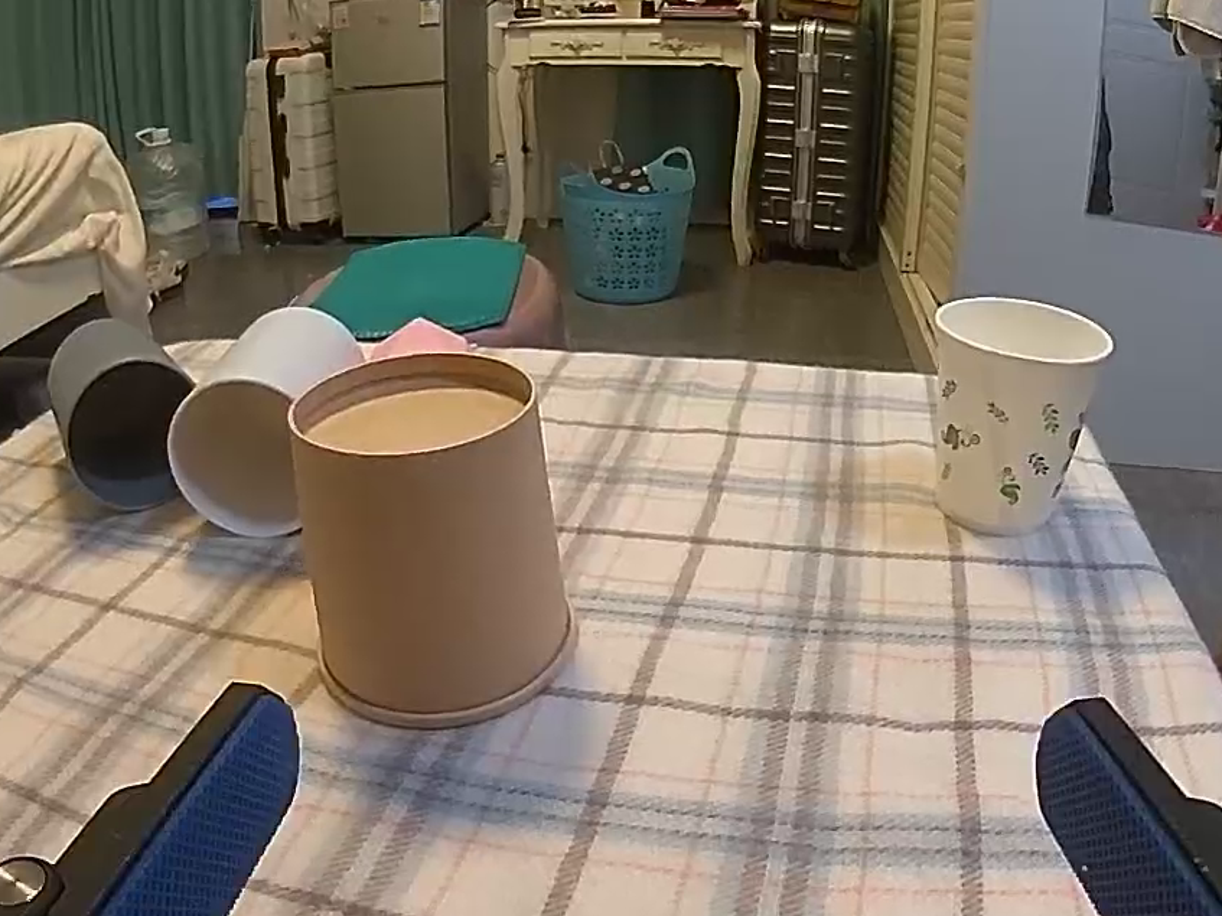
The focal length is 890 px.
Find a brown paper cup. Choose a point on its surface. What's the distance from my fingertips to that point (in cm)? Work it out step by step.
Where the fingertips would meet: at (678, 684), depth ≈ 12.9 cm
Brown paper cup: at (420, 455), depth ≈ 22.0 cm
Ahead = object depth - fingertip depth = 22.0 - 12.9 = 9.1 cm
Right of the fingertips ≈ -6.5 cm
Down from the fingertips ≈ -3.2 cm
Distance = √(ahead² + right² + down²) = √(9.1² + (-6.5)² + (-3.2)²) = 11.6 cm
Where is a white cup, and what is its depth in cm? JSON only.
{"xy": [1013, 364], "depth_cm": 30.7}
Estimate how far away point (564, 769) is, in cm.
23.5
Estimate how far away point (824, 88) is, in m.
2.31
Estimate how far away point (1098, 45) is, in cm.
116.5
